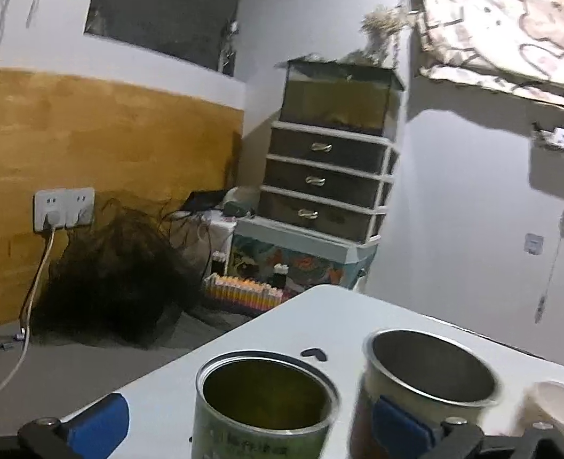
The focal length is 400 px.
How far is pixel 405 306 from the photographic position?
1.14 metres

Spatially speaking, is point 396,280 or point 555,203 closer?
point 555,203

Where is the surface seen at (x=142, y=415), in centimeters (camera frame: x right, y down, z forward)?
(-10.0, 13.1, 24.9)

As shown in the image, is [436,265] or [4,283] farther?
[436,265]

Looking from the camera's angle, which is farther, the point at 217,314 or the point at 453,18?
the point at 453,18

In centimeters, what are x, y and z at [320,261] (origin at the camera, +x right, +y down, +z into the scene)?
(9.3, 7.4, 95.0)

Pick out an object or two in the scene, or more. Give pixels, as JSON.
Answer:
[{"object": "brown sleeve", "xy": [364, 442]}, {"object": "green cup", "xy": [260, 429]}]

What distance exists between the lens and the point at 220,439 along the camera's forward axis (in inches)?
6.23

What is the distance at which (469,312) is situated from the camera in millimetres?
1053

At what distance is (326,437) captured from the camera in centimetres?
17.0

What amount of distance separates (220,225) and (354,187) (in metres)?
0.35

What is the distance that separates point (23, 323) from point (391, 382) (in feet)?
2.53

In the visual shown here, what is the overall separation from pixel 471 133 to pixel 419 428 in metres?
1.10

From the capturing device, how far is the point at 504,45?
0.91 meters

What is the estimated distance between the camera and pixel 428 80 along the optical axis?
3.457ft

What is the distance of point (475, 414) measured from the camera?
16.5 centimetres

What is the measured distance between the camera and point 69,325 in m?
0.71

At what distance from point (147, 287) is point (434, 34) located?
1002 millimetres
